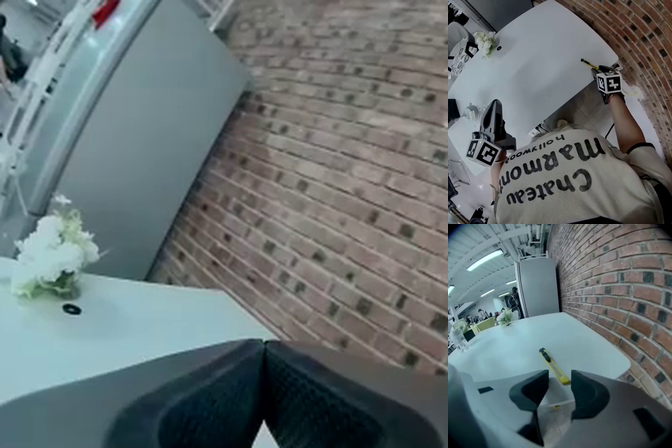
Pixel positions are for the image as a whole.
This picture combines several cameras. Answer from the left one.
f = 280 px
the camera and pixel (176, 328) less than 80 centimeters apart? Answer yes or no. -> Yes.
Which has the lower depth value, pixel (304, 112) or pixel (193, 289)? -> Pixel (193, 289) is closer.
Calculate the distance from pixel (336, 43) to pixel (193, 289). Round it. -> About 105 centimeters, straight-line.
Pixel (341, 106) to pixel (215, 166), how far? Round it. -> 57 centimeters
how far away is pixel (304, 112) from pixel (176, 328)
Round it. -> Roughly 85 centimeters.
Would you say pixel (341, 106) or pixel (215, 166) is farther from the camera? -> That would be pixel (215, 166).
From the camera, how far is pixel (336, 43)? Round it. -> Pixel (336, 43) sits about 93 centimeters away.
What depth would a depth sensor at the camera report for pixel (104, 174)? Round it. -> 89 centimeters or so.
